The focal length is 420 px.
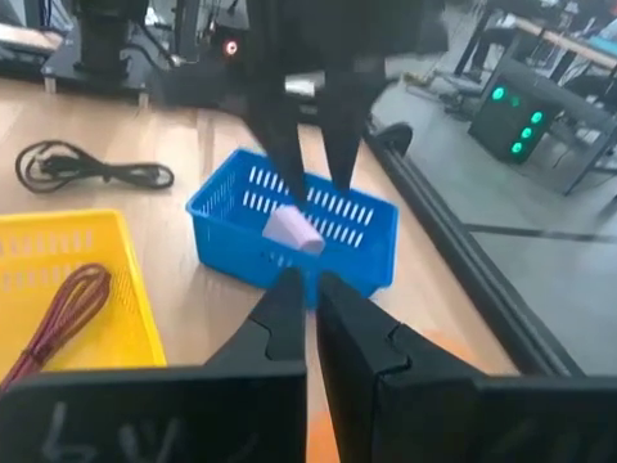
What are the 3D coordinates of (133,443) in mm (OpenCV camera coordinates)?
(-16, 19, 37)

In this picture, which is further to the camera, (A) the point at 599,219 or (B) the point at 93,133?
(A) the point at 599,219

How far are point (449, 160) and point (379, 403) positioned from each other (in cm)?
319.6

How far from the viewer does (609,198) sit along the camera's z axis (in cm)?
330.2

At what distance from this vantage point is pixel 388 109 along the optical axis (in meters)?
3.531

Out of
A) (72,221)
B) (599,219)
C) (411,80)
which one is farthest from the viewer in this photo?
(411,80)

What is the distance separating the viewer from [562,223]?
9.006 ft

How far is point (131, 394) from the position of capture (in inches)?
1.37

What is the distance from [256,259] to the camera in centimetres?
30.2

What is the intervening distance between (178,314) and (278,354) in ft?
0.774

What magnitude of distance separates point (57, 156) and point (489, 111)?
142.72 inches

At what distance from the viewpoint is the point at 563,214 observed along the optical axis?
2859 mm

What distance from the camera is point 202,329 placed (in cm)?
27.9

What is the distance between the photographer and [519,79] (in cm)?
324.1

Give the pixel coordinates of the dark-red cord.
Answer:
(62,323)

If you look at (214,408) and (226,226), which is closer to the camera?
(214,408)

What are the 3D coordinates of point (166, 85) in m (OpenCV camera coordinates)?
(-0.070, -0.072, 0.201)

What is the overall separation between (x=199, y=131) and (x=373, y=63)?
304mm
